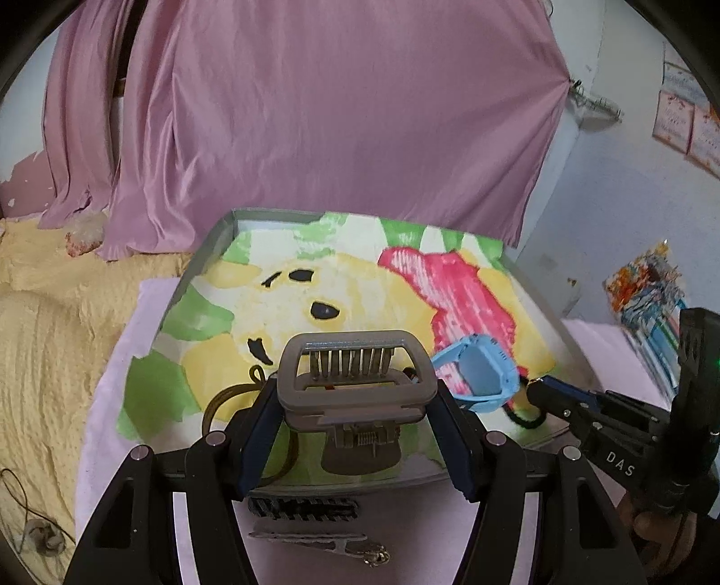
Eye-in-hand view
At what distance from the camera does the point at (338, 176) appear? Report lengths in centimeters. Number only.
81
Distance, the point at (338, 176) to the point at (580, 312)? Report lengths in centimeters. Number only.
113
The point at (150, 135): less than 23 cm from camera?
no
